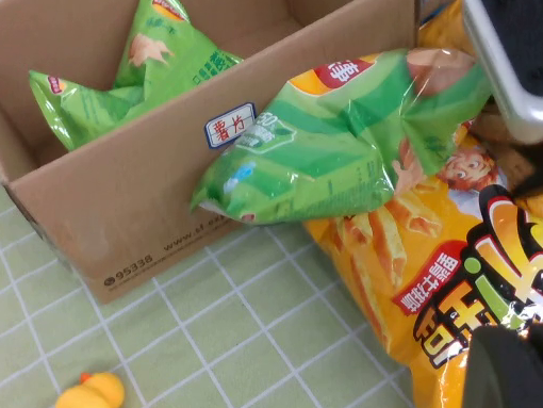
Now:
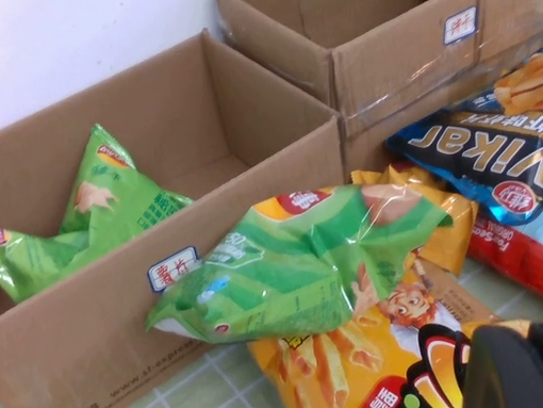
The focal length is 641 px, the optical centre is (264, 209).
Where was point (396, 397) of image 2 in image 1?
[456, 262]
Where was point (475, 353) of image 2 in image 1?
on the gripper
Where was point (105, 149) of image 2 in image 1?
[161, 1]
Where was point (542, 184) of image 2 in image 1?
out of view
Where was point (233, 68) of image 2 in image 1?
out of view
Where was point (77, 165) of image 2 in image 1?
[130, 18]
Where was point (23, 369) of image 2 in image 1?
[81, 214]
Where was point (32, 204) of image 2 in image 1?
[85, 57]
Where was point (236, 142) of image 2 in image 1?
[297, 1]
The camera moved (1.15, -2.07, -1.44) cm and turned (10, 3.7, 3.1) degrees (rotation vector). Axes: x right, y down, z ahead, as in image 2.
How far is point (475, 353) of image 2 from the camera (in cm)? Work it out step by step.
Match in image 1: it moves with the camera, so can't triangulate
Estimated depth: about 11.0 cm
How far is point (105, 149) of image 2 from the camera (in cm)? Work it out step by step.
Match in image 1: (161, 1)
Lens distortion: small
Without the rotation = (161, 1) rotated by (-10, -3.7, -3.1) degrees = (115, 124)
Shift in y = 124 - 149 = -25 px
Pixels from centre = 124 - 209 = -85 px
Depth = (focal length * move down - pixels from centre * move ahead) / shift = (641 * (-2.07) - (-85) * (-1.44)) / (-25) = (-1326.87 - 122.4) / (-25) = -1449.27 / (-25) = 58.0 cm
